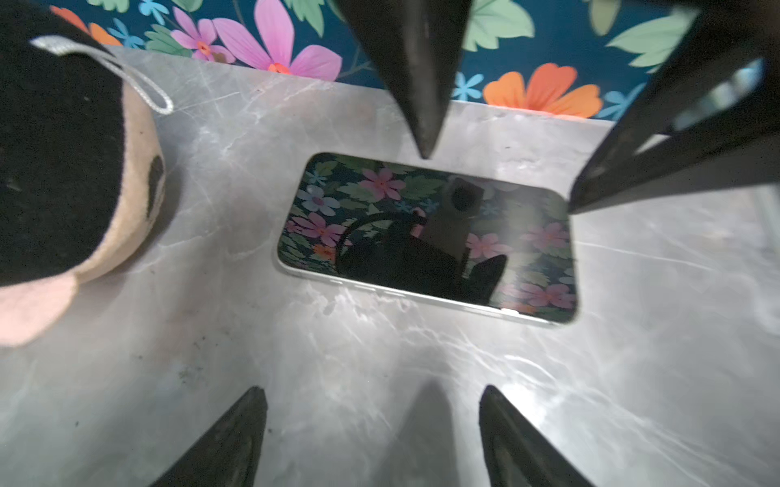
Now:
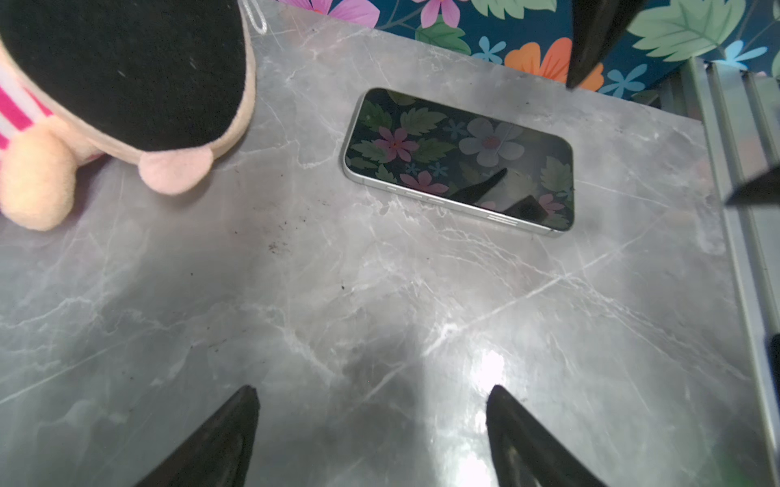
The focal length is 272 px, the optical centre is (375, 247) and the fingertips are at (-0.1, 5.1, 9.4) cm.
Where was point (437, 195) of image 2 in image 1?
[394, 287]
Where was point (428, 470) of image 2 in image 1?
out of view
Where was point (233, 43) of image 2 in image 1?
[94, 142]
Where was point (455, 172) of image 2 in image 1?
[417, 254]
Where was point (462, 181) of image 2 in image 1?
[426, 266]
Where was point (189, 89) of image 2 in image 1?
[15, 217]
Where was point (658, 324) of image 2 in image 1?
[723, 459]
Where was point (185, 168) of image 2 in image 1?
[35, 308]
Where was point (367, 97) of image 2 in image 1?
[308, 166]
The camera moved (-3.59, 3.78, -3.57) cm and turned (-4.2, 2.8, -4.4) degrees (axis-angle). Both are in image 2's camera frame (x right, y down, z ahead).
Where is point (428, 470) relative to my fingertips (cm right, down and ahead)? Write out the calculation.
Same point in image 1: out of view, so can't triangulate
Estimated depth ~ 12.3 cm
Right of the camera ~ 2.4 cm
Down from the camera ~ 9.5 cm
Offset = (right, down, depth) - fingertips = (2.4, 9.5, 12.3) - (-0.1, 5.1, 9.4) = (2.5, 4.4, 2.9) cm
If I closed now, would that point be between the fingertips? no
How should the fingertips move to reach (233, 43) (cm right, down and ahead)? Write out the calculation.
Same point in image 1: (94, 142)
Lens distortion: small
With the camera's turn undone = (94, 142) rotated by (4.2, -2.8, 4.4) degrees = (65, 88)
Disparity in x = 65 - 233 = -168 px
Pixels from centre = 65 - 375 = -310 px
Depth = (focal length * move right - pixels from centre * move ahead) / disparity = (272 * (-3.59) - (-310) * (-3.57)) / (-168) = (-976.48 - 1106.7) / (-168) = -2083.18 / (-168) = 12.4 cm
Right of the camera ~ -6.5 cm
Down from the camera ~ -8.7 cm
Offset = (right, down, depth) - fingertips = (-6.5, -8.7, 12.4) - (-0.1, 5.1, 9.4) = (-6.4, -13.8, 3.0) cm
If I closed now, would that point be between the fingertips? no
